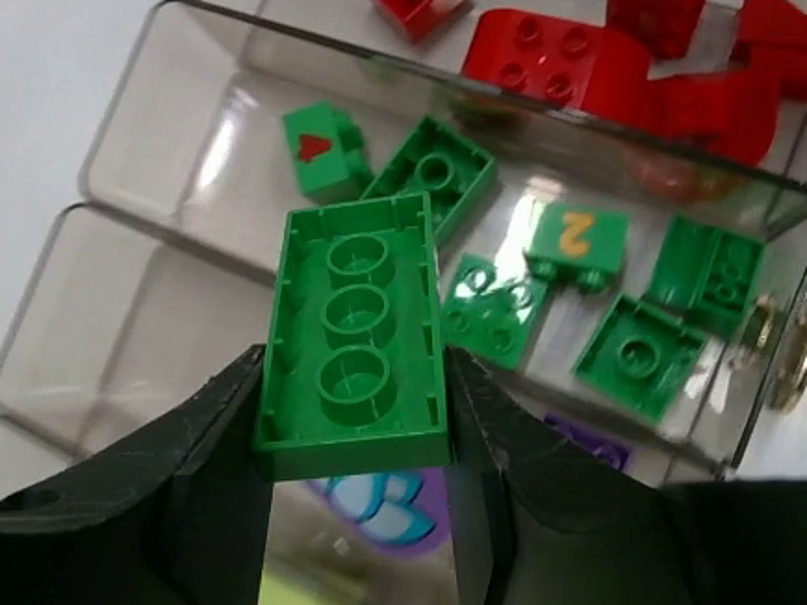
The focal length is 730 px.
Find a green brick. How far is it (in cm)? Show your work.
Pixel: (353, 388)
Opposite edges: (268, 342), (440, 331)
Apparent size = √((440 − 268)² + (342 − 331)²) = 172 px
Actual size ≈ 3.1 cm
Depth = focal length × actual size / apparent size = 730 × 3.1 / 172 = 13.2 cm
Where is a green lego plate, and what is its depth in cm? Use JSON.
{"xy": [488, 308], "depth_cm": 25.2}
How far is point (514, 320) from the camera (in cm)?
24.8
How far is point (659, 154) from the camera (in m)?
0.211
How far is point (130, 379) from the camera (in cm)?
30.5
